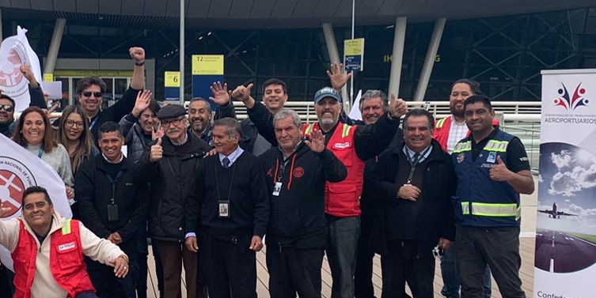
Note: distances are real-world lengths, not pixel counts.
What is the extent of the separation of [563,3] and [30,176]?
34945mm

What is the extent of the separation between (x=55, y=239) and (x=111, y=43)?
114 feet

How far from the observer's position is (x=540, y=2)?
1428 inches

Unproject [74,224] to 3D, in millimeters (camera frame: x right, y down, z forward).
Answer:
(-1435, 481, 4723)

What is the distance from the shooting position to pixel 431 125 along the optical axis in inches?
216

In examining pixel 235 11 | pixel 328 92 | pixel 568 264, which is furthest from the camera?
pixel 235 11

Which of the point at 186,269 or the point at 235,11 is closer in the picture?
the point at 186,269

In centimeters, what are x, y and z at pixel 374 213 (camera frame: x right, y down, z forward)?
(56, 48, 570)

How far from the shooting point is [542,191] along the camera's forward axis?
192 inches

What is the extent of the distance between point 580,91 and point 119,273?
2.98 metres

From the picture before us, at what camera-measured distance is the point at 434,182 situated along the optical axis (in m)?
5.43

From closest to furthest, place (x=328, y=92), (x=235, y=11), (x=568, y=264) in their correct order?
1. (x=568, y=264)
2. (x=328, y=92)
3. (x=235, y=11)

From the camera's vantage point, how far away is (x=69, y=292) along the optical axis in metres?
4.60

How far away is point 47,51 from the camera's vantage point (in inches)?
1423

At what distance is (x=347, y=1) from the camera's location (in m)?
34.5

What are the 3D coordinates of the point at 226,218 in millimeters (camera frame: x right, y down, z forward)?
(-474, 461, 4977)

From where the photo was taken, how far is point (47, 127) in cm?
524

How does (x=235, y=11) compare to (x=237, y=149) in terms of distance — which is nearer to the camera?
(x=237, y=149)

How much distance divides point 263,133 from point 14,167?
1836mm

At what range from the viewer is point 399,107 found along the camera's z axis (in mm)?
5718

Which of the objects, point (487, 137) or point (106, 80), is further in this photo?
point (106, 80)

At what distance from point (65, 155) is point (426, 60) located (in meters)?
35.2

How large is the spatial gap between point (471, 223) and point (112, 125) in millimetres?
2510
